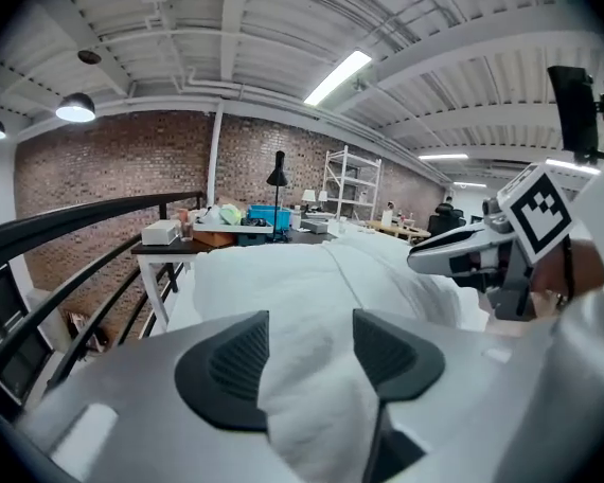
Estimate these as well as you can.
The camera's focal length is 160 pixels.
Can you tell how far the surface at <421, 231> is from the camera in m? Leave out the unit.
1.97
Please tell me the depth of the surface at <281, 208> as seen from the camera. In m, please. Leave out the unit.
1.44
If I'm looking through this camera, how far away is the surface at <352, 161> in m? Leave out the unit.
2.89
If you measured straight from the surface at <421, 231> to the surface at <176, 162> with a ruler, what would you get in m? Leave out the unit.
3.96
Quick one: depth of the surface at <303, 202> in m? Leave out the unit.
3.17
